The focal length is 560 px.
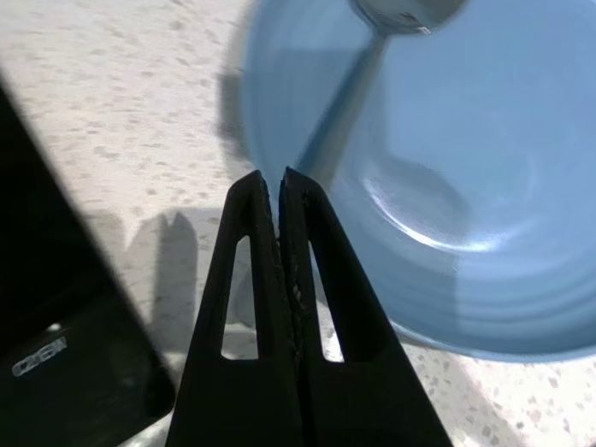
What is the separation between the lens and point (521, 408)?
224 mm

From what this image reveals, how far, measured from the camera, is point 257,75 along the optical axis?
0.212 meters

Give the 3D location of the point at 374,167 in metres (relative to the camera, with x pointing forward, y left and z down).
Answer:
(0.229, -0.030, -0.023)

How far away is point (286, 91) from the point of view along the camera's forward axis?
0.737 ft

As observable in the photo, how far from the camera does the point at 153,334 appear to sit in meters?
0.209

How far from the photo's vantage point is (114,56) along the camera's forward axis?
22.9 centimetres

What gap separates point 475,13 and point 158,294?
17.7cm

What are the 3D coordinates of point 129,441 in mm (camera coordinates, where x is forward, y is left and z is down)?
(193, 62, 79)

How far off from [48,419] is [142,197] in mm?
91

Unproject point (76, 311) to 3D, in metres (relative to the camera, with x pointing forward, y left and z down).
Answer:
(0.200, 0.084, 0.034)

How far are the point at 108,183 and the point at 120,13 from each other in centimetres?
7.8

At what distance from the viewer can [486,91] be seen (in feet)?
0.786

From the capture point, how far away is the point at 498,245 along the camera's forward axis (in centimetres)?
22.8

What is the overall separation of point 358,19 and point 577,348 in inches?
5.99

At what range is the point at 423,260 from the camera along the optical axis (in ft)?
0.729

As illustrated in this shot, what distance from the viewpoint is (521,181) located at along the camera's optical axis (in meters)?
0.234

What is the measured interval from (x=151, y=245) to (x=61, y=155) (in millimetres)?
54

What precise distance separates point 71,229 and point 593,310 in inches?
7.88
